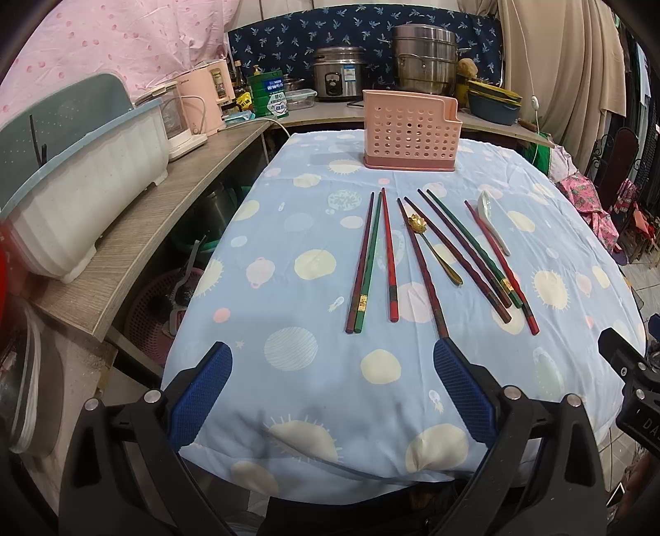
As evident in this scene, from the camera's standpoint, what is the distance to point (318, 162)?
0.47 metres

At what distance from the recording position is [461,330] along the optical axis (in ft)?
0.70

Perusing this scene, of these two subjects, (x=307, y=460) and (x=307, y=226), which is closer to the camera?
(x=307, y=460)

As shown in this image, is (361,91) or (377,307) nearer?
(377,307)

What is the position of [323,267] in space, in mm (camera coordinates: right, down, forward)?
(-8, 0, 282)

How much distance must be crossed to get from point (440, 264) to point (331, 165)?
29.6 cm

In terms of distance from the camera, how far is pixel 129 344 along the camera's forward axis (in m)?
0.27

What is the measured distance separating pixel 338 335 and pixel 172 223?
0.29 metres

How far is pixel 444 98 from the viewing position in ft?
1.25

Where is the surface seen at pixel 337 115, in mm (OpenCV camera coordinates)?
(22, -507, 737)

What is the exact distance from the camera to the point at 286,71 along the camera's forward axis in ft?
3.44

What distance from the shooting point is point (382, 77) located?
40.92 inches

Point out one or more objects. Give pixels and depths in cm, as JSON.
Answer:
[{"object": "pink perforated holder", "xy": [411, 134], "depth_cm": 39.0}, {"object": "gold spoon", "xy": [435, 250], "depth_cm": 29.1}, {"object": "blue patterned tablecloth", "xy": [289, 289], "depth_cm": 26.5}, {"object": "white ceramic spoon", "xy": [493, 225], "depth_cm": 31.4}]

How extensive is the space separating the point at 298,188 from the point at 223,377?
354 mm

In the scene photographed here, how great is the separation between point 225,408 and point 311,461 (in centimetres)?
8.5

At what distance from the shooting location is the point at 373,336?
8.67 inches

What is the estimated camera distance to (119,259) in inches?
10.18

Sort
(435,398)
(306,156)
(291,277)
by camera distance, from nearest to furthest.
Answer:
1. (435,398)
2. (291,277)
3. (306,156)
